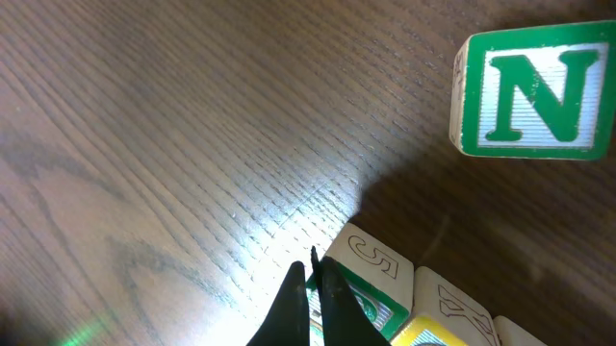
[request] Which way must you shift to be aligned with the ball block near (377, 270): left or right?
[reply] I'm going with right.
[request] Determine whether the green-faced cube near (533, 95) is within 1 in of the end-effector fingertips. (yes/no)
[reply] No.
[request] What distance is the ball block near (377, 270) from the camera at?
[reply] Roughly 3.9 in.
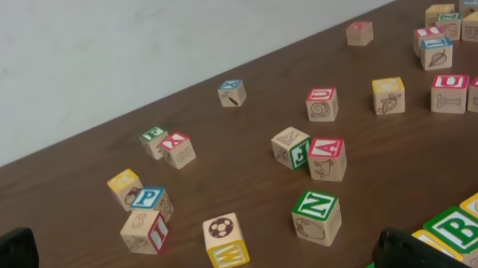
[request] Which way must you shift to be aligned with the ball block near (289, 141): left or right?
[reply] I'm going with right.
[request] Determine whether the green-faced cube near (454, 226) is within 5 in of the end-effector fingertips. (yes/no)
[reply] No.
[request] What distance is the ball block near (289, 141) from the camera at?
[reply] Roughly 14.1 in.
